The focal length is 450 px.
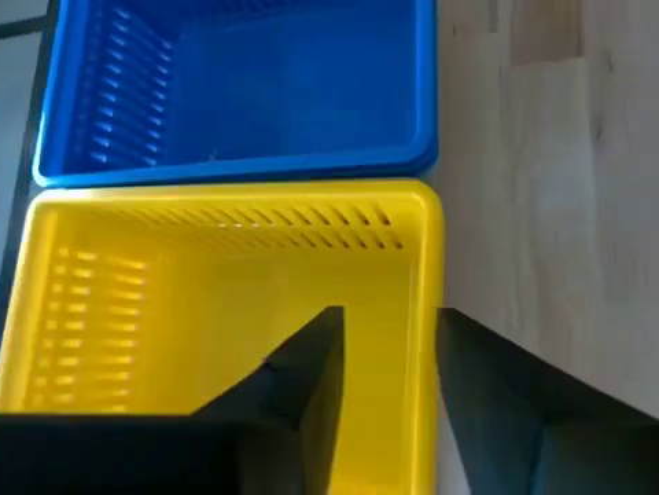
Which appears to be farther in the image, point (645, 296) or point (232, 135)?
point (232, 135)

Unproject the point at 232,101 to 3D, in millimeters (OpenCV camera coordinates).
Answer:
(-54, -83, 255)

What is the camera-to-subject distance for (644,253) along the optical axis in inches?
7.94

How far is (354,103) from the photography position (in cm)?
23.5

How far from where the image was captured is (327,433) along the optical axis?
0.08 metres

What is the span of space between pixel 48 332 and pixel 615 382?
24.4cm

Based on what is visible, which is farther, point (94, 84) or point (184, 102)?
point (184, 102)

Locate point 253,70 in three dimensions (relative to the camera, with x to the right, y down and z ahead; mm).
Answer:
(-43, -100, 256)

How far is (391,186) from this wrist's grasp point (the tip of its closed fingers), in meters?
0.04

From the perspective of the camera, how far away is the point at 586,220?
0.700ft

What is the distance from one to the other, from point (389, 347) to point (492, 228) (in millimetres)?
88

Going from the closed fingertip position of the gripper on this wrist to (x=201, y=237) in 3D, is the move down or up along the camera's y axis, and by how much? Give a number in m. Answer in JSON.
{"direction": "up", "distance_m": 0.024}

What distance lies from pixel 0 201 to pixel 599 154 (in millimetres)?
1941

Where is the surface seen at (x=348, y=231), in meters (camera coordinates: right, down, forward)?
(0.007, -0.006, 0.162)

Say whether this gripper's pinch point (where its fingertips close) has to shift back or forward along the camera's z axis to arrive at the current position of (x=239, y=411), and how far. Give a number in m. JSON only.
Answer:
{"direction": "back", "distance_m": 0.049}

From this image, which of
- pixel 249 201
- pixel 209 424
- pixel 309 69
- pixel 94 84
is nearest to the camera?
pixel 209 424

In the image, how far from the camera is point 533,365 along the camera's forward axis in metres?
0.07

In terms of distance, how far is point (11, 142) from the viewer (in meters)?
1.69

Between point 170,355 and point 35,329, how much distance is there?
0.205 feet

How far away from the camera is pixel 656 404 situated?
189mm

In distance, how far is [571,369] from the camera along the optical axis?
8.01 inches

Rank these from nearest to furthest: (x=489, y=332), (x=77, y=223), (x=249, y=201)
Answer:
1. (x=489, y=332)
2. (x=249, y=201)
3. (x=77, y=223)

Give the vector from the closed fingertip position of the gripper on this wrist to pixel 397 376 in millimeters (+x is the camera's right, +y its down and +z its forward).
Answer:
(12, 35, 79)

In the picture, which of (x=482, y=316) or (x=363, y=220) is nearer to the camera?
(x=363, y=220)

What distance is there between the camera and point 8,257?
157.9 cm

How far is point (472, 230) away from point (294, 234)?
0.11 m

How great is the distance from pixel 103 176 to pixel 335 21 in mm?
155
